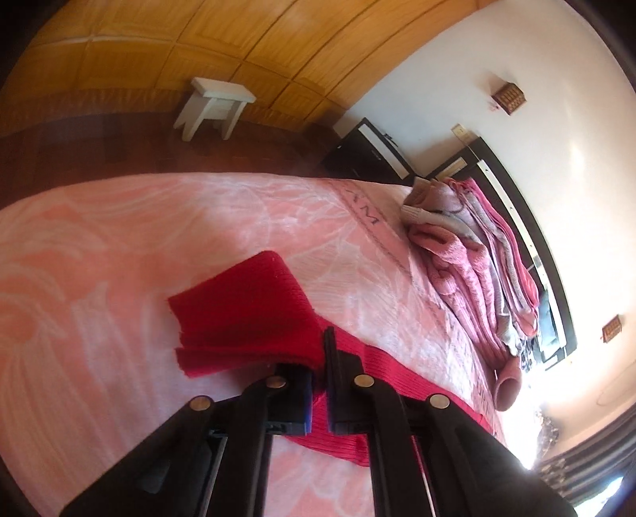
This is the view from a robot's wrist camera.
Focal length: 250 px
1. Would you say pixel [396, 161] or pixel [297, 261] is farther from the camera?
pixel [396, 161]
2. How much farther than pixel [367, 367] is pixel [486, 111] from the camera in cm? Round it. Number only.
98
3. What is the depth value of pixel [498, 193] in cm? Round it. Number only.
130
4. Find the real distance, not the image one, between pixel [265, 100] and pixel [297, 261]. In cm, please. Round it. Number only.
140
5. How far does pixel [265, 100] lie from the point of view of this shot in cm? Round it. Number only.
117
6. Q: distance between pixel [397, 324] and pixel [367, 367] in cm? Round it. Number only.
10
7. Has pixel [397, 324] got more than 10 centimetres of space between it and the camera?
Yes
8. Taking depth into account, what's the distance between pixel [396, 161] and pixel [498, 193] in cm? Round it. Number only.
79
